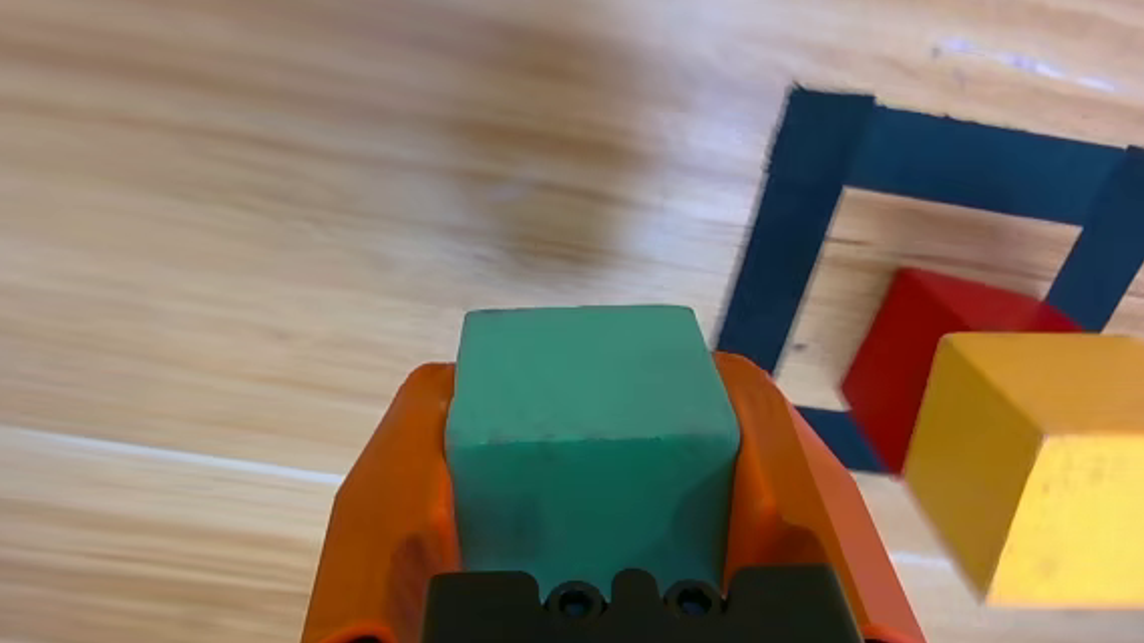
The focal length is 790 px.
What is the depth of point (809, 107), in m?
0.182
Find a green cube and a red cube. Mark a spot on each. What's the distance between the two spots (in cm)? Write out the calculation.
Green cube: pixel (588, 441), depth ≈ 11.5 cm
Red cube: pixel (891, 354), depth ≈ 19.8 cm
Difference in the image plane ≈ 8.3 cm
Depth difference = 19.8 - 11.5 = 8.3 cm
Distance = sqrt(difference in the image plane^2 + depth difference^2) = sqrt(8.3^2 + 8.3^2) = 11.7 cm
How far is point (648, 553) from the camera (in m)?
0.126
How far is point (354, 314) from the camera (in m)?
0.209
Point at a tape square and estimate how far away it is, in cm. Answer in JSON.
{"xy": [956, 175], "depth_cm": 19.0}
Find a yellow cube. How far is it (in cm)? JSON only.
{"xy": [1048, 461], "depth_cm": 13.3}
